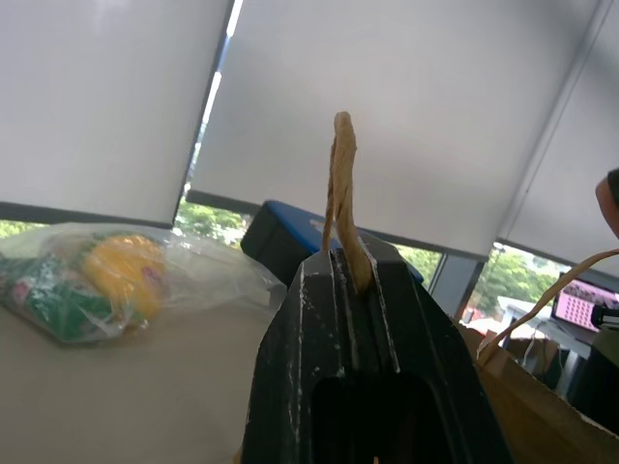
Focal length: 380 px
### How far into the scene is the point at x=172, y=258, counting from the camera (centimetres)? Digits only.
46.9

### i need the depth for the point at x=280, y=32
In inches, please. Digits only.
29.5

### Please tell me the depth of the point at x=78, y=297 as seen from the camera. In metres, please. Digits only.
0.329

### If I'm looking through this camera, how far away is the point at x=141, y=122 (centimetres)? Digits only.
68.0

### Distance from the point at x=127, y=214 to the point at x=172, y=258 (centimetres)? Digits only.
31.3

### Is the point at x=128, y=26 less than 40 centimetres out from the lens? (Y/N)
N

